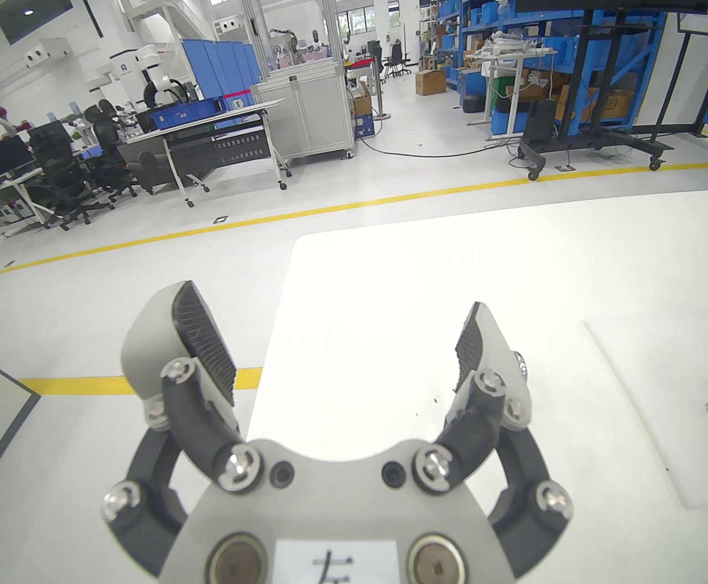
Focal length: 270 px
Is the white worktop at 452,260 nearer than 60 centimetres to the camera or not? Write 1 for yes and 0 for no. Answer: 1
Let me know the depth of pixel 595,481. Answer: 20 centimetres
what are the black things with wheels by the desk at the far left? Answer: office chairs
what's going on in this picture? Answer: a grey two-fingered gripper is held over a mostly bare white table in a bright workshop or lab, with desks, chairs and storage shelves in the background.
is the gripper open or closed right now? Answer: open
